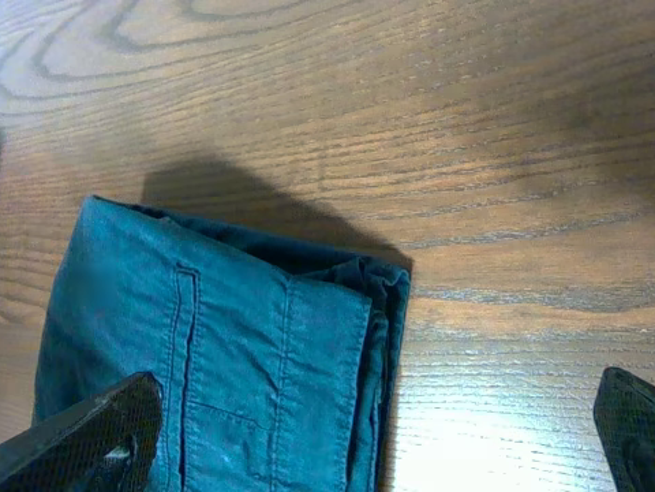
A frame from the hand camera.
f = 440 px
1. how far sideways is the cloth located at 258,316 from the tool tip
left by 5.8cm
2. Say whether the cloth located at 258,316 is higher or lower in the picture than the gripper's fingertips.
higher
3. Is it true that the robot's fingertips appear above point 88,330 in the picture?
no
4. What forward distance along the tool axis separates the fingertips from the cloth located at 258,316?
approx. 11.4cm
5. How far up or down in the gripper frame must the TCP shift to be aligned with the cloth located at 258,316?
down by 5.3cm
